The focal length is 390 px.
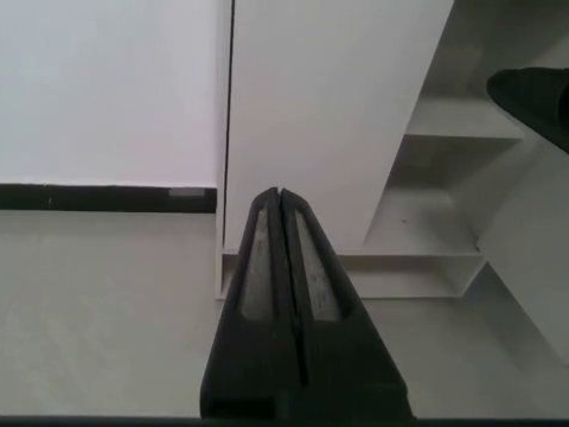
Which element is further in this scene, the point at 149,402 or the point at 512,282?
the point at 512,282

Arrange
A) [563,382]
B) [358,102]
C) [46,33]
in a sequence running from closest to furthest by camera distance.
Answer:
[358,102]
[46,33]
[563,382]

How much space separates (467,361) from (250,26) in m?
0.76

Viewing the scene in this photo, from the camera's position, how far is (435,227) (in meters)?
0.87

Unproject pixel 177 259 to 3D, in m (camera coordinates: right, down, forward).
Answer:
(-0.250, 0.105, 0.866)

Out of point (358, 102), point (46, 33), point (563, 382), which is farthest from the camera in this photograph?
point (563, 382)

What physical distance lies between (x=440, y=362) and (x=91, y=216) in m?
0.85

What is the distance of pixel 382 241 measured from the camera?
81.3 centimetres

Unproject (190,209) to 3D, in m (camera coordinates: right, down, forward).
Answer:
(-0.244, -0.011, 0.966)

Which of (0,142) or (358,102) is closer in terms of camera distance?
(358,102)

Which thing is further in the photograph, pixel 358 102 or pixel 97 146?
pixel 97 146

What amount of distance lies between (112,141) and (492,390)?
942 millimetres

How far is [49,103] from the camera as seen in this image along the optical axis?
763 mm

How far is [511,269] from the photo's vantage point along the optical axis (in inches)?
30.16

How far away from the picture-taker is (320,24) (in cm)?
49.0

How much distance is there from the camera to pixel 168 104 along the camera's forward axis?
81.1cm

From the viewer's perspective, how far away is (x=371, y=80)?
0.55 m

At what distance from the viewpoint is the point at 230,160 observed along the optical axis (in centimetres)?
58.5

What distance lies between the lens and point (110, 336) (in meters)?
0.70

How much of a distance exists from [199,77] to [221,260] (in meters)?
0.38

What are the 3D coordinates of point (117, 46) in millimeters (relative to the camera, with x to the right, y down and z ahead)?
(-328, -327, 726)

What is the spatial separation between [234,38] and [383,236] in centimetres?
51.2

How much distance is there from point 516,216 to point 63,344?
2.866 feet
